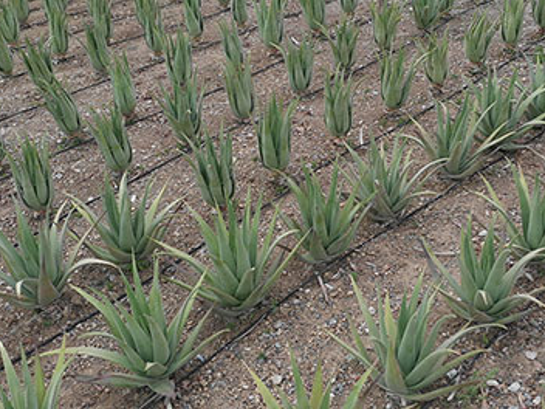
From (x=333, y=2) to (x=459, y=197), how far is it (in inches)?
103

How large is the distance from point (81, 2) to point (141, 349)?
13.4ft

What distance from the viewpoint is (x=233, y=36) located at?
3495 millimetres

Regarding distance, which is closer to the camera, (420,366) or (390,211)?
(420,366)

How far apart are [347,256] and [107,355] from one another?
0.96 metres

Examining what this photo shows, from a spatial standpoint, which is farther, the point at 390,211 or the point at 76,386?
the point at 390,211

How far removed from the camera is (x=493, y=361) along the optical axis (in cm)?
202

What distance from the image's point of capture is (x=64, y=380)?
2.20 meters

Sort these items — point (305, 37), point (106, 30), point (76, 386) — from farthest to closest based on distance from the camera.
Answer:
point (106, 30)
point (305, 37)
point (76, 386)

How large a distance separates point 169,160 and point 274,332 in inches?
49.8

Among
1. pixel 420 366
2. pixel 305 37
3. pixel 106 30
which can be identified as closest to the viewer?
pixel 420 366

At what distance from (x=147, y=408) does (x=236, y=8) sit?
2.90m

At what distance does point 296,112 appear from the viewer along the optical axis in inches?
138

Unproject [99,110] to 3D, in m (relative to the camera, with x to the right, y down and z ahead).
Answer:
(-0.94, -0.52, 3.80)

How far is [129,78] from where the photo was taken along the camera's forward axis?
131 inches

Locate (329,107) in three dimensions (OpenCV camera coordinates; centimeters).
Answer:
(25, -44, 302)

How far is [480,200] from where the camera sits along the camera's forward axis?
8.98ft

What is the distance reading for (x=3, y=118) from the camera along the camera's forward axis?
376 centimetres

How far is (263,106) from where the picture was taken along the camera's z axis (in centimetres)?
365

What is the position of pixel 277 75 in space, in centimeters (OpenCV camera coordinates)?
(3, -76, 394)

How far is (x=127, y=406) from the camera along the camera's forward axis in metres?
2.07

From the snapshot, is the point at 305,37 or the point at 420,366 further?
the point at 305,37

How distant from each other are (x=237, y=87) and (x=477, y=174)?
3.93 ft
